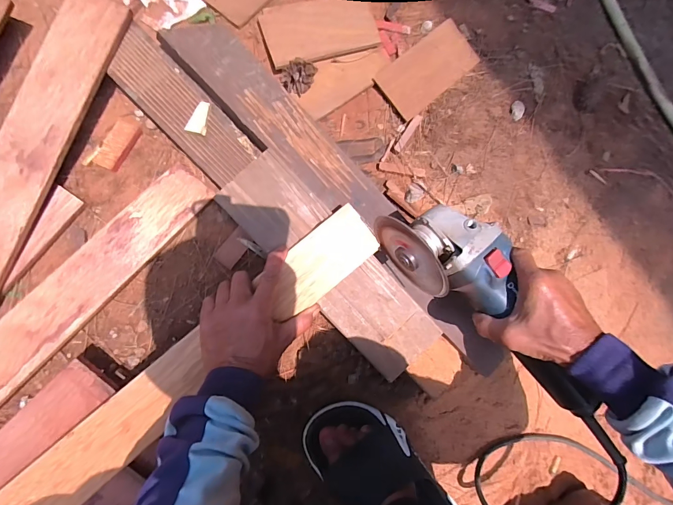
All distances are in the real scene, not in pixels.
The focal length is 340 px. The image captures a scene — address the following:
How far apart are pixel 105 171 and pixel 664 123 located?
846 millimetres

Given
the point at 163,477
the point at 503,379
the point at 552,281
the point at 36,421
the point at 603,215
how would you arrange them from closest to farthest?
the point at 163,477
the point at 552,281
the point at 36,421
the point at 503,379
the point at 603,215

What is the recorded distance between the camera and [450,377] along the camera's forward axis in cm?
43.2

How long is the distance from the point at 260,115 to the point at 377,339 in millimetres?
308

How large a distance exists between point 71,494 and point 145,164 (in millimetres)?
375

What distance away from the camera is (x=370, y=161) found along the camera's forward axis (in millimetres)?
484

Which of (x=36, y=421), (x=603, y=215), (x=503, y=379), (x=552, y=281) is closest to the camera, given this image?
(x=552, y=281)

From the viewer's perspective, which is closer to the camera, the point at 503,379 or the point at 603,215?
the point at 503,379

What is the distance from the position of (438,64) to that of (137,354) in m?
0.57

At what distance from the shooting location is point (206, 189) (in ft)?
1.44

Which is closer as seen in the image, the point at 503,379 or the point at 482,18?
the point at 503,379

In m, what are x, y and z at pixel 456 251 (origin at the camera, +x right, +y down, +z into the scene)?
(0.121, -0.001, 0.337)

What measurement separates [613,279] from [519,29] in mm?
415

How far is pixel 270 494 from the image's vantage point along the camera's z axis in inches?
16.91

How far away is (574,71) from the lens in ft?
1.75

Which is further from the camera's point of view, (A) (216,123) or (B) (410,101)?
(B) (410,101)

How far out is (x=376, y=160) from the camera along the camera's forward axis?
48.5cm

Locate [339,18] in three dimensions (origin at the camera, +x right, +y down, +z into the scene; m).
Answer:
(0.004, -0.340, 0.494)

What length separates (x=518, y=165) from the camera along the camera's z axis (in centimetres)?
50.7

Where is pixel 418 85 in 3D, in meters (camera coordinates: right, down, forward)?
(0.121, -0.244, 0.495)

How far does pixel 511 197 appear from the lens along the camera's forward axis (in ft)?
1.65

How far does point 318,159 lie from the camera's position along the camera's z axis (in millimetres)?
427
